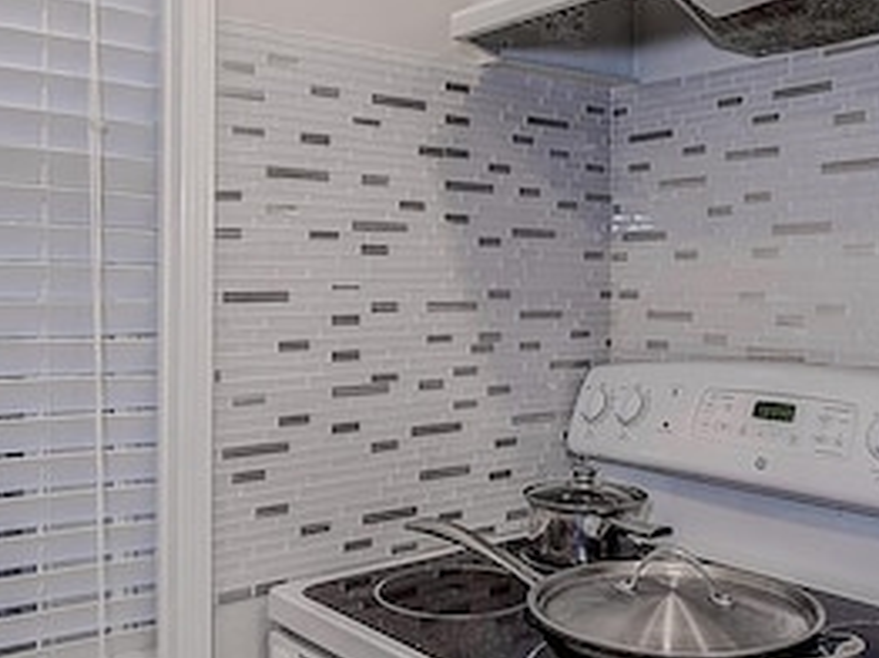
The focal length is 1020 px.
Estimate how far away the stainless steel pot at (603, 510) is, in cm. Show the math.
Edge pixels: (528, 534), (667, 534)
Real size ≈ 19.2 cm
Size in the image = 667 − 528 = 139 px
Depth = focal length × real size ÷ size in the image = 1020 × 19.2 ÷ 139 = 140.9 cm
